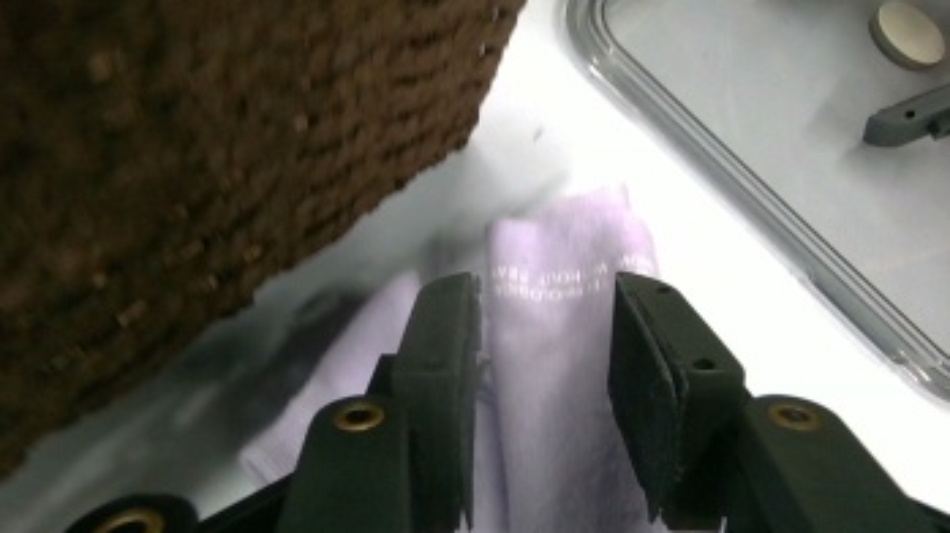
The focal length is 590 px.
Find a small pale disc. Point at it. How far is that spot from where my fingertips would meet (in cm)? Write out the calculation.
Where the fingertips would meet: at (539, 324), depth ≈ 11.4 cm
Small pale disc: at (905, 33), depth ≈ 25.7 cm
Ahead = object depth - fingertip depth = 25.7 - 11.4 = 14.3 cm
Right of the fingertips ≈ 17.3 cm
Down from the fingertips ≈ -11.8 cm
Distance = √(ahead² + right² + down²) = √(14.3² + 17.3² + (-11.8)²) = 25.4 cm
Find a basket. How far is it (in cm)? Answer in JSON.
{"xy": [175, 110], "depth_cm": 7.5}
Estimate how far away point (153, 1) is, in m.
0.06
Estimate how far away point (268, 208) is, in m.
0.12
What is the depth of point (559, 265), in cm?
14.6
